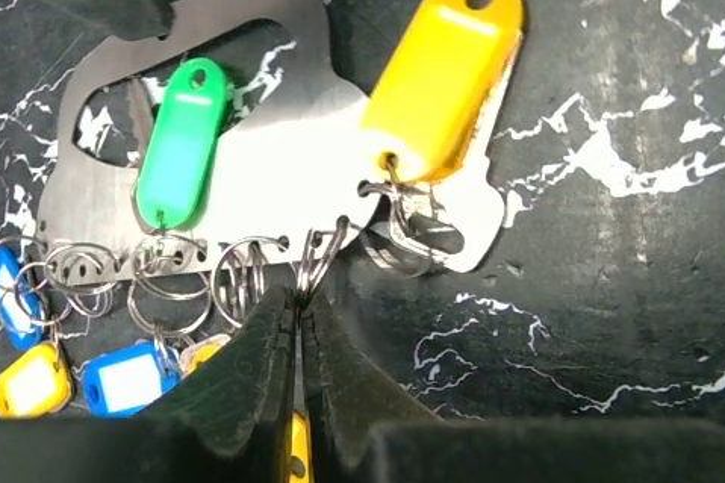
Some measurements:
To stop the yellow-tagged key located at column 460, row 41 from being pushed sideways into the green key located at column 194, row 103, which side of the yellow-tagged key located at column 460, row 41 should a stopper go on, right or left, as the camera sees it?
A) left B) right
A

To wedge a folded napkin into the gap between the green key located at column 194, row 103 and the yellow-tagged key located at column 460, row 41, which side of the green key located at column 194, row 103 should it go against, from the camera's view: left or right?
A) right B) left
A

